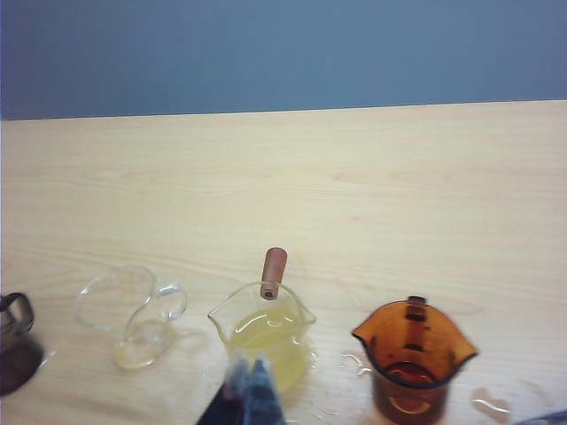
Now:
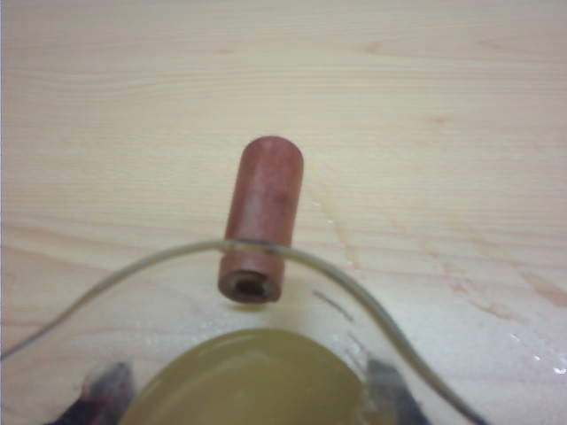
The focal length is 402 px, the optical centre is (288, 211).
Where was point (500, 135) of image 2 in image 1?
[378, 226]
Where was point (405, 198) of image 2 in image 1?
[331, 252]
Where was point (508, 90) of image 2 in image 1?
[392, 204]
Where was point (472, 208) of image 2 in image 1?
[355, 256]
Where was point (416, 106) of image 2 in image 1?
[349, 211]
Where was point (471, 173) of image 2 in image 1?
[360, 242]
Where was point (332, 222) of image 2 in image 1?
[302, 260]
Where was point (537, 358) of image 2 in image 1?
[356, 304]
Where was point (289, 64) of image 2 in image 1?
[297, 185]
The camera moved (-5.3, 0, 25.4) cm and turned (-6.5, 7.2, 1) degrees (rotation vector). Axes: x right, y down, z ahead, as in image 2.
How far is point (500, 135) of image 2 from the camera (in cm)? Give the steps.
In image 1: (378, 226)
Lens distortion: small
With the camera's turn undone = (378, 226) rotated by (6.5, -7.2, -1) degrees = (326, 179)
Parallax in x = 326 - 500 = -174 px
Pixels from centre = 326 - 288 = 38 px
Depth = (focal length * move right - pixels from centre * move ahead) / parallax = (402 * (-5.3) - 38 * 25.4) / (-174) = (-2130.6 - 965.2) / (-174) = -3095.8 / (-174) = 17.8 cm
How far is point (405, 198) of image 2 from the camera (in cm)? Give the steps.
In image 1: (331, 252)
Lens distortion: small
With the camera's turn undone = (331, 252) rotated by (6.5, -7.2, -1) degrees = (280, 206)
Parallax in x = 280 - 405 = -125 px
Pixels from centre = 280 - 288 = -8 px
Depth = (focal length * move right - pixels from centre * move ahead) / parallax = (402 * (-5.3) - (-8) * 25.4) / (-125) = (-2130.6 - (-203.2)) / (-125) = -1927.4 / (-125) = 15.4 cm
